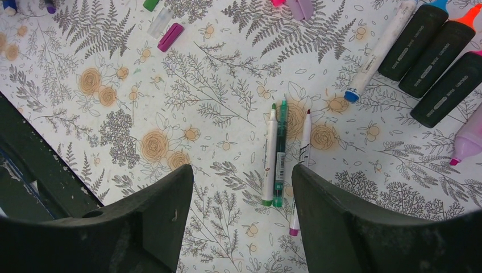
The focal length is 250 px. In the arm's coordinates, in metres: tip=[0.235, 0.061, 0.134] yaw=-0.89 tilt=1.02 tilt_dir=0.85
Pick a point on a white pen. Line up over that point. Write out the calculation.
White pen: pixel (355, 91)
Where the gripper would land: (271, 169)
Error right in the picture: about 0.086 m
Error up in the picture: about 0.078 m
Picture right, in the arm's axes = (cos(yaw), sin(yaw)) = (cos(-0.89), sin(-0.89)) = (0.629, -0.777)
Picture up, in the arm's axes = (-sin(yaw), cos(yaw)) = (0.777, 0.629)
Move = error right * picture right + error up * picture up = 0.086 * (0.629, -0.777) + 0.078 * (0.777, 0.629) = (0.115, -0.018) m
Goal = tip + move = (0.235, 0.061) + (0.115, -0.018) = (0.350, 0.043) m
Distance to move = sqrt(0.115^2 + (-0.018)^2) = 0.116 m
Lined up before the move (within 0.02 m)? 0.116 >= 0.02, so no
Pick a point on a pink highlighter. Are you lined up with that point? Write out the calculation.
Pink highlighter: pixel (469, 133)
Where the gripper would land: (271, 169)
Error right in the picture: about 0.181 m
Error up in the picture: about 0.031 m
Picture right, in the arm's axes = (cos(yaw), sin(yaw)) = (cos(-0.89), sin(-0.89)) = (0.629, -0.777)
Picture up, in the arm's axes = (-sin(yaw), cos(yaw)) = (0.777, 0.629)
Move = error right * picture right + error up * picture up = 0.181 * (0.629, -0.777) + 0.031 * (0.777, 0.629) = (0.138, -0.121) m
Goal = tip + move = (0.235, 0.061) + (0.138, -0.121) = (0.373, -0.060) m
Distance to move = sqrt(0.138^2 + (-0.121)^2) = 0.184 m
Lined up (within 0.02 m)? 0.184 >= 0.02, so no
